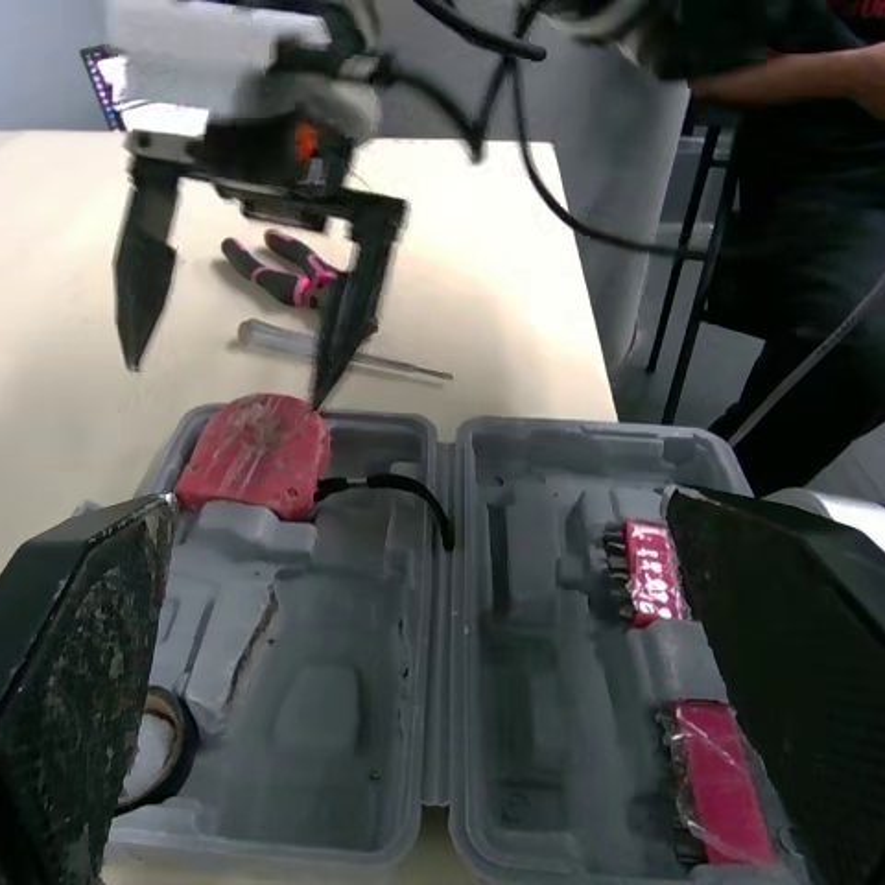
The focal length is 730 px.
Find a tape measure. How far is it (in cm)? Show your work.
Location: (255, 456)
Endpoints: (196, 447), (328, 461)
Span in pixels = sqrt((328 - 196)**2 + (461 - 447)**2) = 133 px
True span ~ 5.9 cm
Distance = focal length * true span / span in pixels = 730 * 5.9 / 133 = 32.4 cm
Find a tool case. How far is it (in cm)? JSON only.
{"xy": [319, 738], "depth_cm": 21.8}
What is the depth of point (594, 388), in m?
0.378
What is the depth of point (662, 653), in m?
0.223
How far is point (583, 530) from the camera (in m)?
0.280
